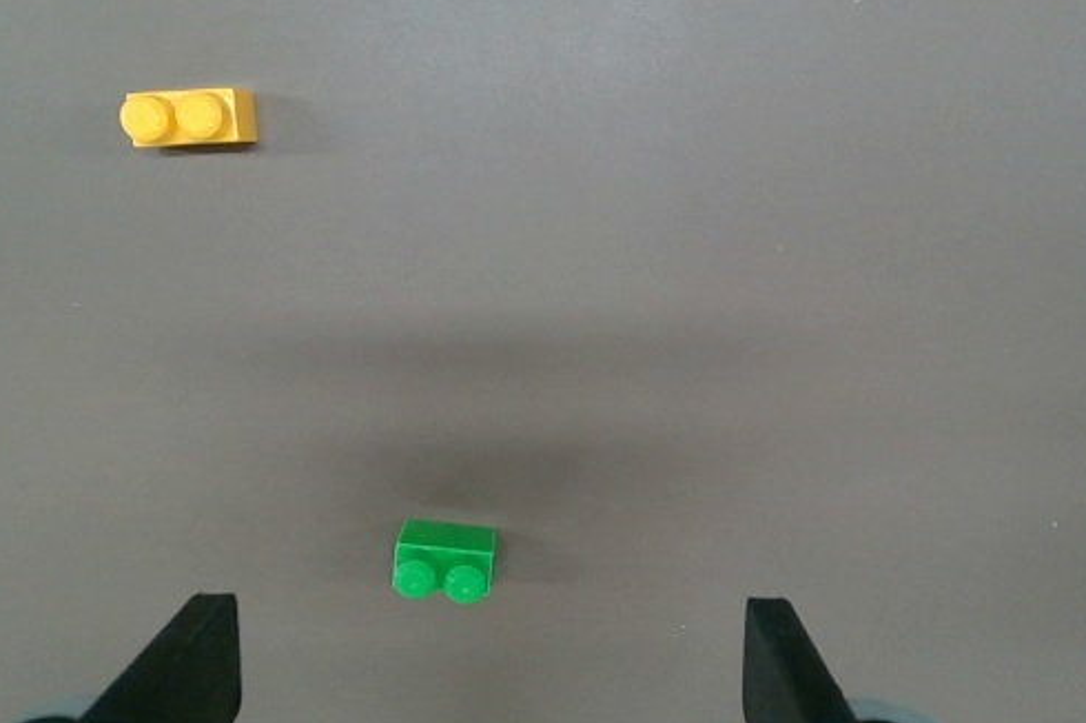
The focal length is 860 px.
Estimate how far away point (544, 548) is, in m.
0.591
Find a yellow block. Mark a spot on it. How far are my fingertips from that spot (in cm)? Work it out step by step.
Where the fingertips would meet: at (496, 618), depth: about 16.4 cm
Yellow block: at (200, 116), depth: about 48.9 cm
Ahead = object depth - fingertip depth = 48.9 - 16.4 = 32.5 cm
Right of the fingertips: about -18.9 cm
Down from the fingertips: about -16.3 cm
Distance = sqrt(ahead^2 + right^2 + down^2) = sqrt(32.5^2 + (-18.9)^2 + (-16.3)^2) = 41.0 cm
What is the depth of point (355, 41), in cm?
52.9
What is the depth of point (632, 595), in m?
0.598
